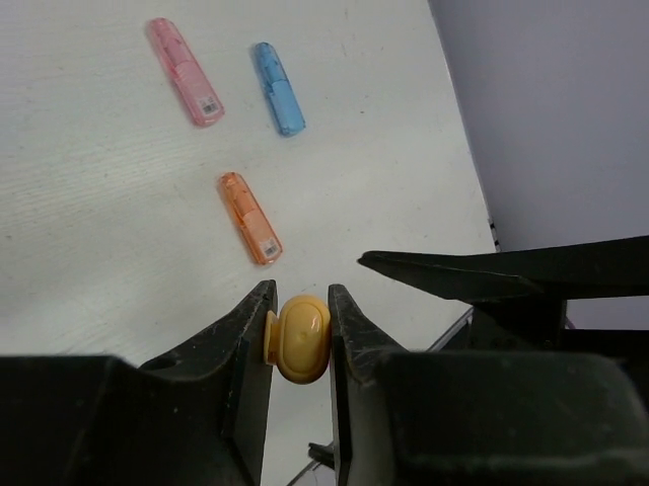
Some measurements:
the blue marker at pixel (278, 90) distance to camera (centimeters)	36
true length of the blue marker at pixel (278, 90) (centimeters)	9
